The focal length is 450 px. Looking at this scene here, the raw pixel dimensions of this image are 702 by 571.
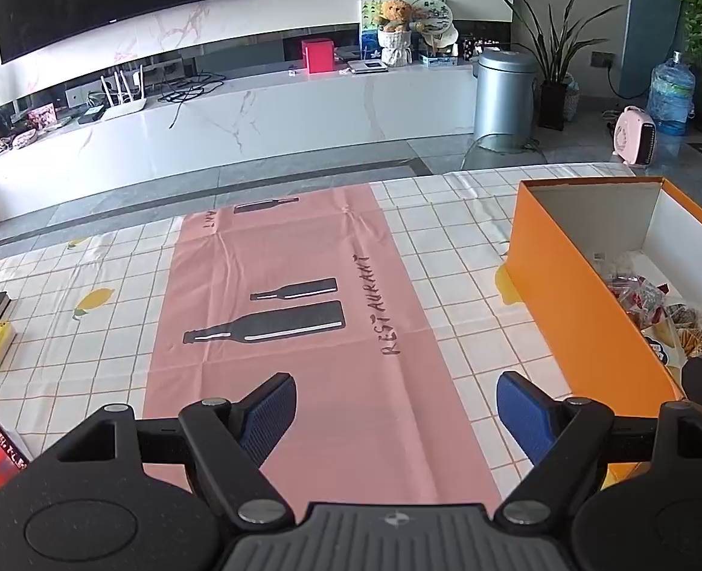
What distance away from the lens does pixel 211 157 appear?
1753 millimetres

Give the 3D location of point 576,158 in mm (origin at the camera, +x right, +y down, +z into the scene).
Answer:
(953, -545, 1696)

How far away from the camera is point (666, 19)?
5.905 ft

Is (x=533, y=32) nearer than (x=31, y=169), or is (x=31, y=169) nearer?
(x=31, y=169)

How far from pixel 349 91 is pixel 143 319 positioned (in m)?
1.481

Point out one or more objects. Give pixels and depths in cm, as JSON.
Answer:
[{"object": "checked tablecloth", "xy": [455, 257], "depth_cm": 54.0}, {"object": "pink mat", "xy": [304, 329], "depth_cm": 46.5}, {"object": "snack packets", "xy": [665, 324], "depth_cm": 32.4}]

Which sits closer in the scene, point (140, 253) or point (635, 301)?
point (635, 301)

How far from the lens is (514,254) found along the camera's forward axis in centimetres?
48.3

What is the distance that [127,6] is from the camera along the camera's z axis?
1399 mm

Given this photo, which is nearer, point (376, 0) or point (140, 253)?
point (140, 253)

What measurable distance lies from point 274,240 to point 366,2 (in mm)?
1595

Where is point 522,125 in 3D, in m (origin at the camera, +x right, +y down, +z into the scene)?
(0.700, -0.664, 1.684)

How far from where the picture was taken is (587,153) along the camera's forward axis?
1.729 metres

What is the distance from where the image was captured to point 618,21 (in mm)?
1836

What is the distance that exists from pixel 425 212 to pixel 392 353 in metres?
0.259

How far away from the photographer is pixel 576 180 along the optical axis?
44.9cm

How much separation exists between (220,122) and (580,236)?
154.9 cm

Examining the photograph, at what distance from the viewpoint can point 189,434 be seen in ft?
0.279
